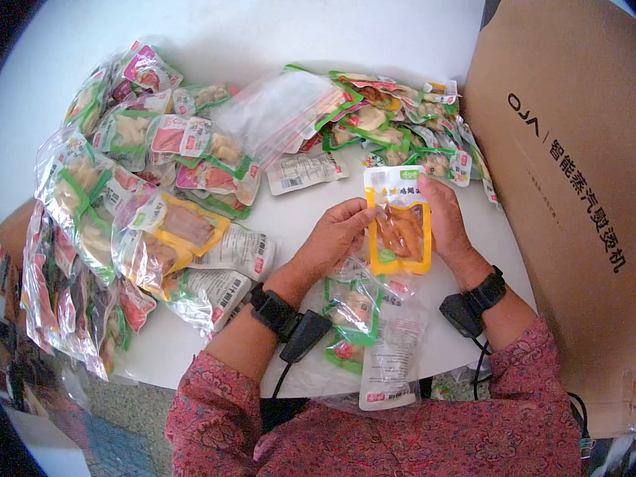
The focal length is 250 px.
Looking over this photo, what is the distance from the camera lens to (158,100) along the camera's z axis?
32.3cm

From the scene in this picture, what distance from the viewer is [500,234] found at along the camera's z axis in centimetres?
37.6

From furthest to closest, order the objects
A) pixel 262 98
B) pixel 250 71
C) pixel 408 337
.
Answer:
pixel 250 71 → pixel 262 98 → pixel 408 337

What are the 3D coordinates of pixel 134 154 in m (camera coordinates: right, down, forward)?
(-0.319, -0.142, 0.314)

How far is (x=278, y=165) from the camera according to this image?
1.383ft

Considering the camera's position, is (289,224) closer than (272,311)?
No

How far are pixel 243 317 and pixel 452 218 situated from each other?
271mm

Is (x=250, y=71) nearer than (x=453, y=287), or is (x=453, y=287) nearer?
(x=453, y=287)

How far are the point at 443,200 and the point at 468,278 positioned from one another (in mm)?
110

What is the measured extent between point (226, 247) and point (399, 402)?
294mm

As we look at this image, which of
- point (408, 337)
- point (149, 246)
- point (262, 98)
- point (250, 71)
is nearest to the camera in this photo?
point (149, 246)

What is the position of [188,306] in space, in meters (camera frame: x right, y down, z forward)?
(-0.173, 0.089, 0.282)

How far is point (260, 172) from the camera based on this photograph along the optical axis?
0.394 m

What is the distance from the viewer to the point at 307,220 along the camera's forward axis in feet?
1.275

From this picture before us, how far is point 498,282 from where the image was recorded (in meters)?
0.257

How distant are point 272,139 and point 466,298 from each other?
38.8 centimetres

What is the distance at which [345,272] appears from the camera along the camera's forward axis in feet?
1.077

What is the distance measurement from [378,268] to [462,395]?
102.6 centimetres

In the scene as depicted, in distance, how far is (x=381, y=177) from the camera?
11.71 inches

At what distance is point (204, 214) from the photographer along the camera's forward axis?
0.313 m

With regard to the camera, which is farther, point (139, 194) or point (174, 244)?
point (139, 194)

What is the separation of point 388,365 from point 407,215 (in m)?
0.187

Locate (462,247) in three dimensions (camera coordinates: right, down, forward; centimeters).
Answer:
(18.1, 1.2, 26.9)
